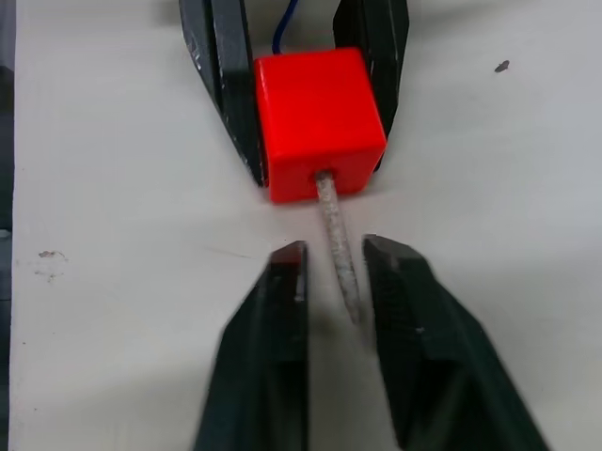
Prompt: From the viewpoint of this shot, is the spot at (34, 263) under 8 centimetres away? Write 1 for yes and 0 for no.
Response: 0

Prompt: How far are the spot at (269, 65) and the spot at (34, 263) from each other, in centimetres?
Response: 8

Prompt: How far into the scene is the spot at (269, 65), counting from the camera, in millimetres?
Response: 92

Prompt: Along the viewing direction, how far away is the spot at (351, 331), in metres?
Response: 0.09

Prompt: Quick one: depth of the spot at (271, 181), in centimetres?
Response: 10

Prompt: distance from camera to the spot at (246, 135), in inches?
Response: 4

